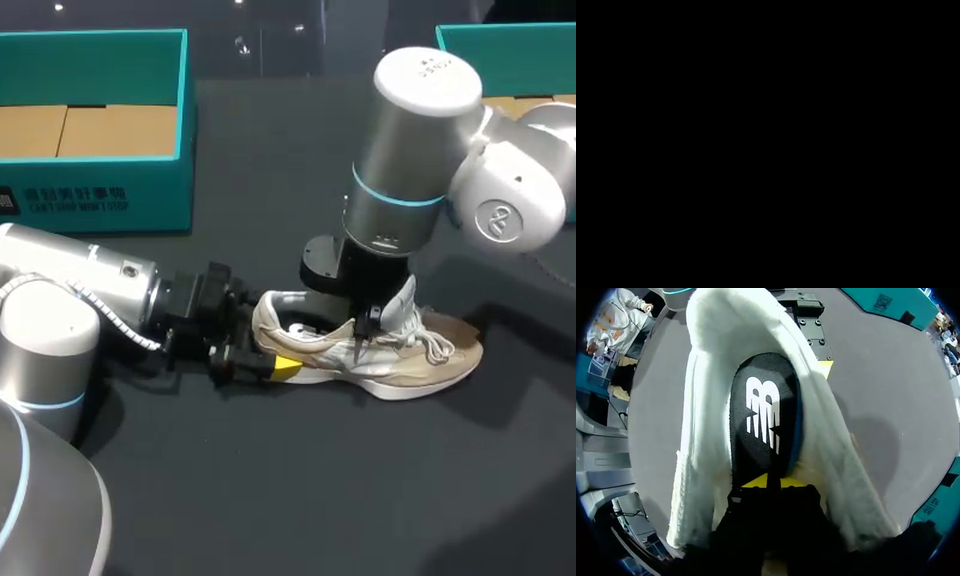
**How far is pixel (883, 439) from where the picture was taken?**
11.4 cm

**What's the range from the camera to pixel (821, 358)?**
8.2 cm

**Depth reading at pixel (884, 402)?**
11.5 cm

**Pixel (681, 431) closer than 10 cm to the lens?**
no

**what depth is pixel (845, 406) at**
12.5 cm

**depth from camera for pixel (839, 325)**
12.8 cm

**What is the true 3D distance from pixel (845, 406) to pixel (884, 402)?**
6.2 cm

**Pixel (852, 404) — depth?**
12.4 cm

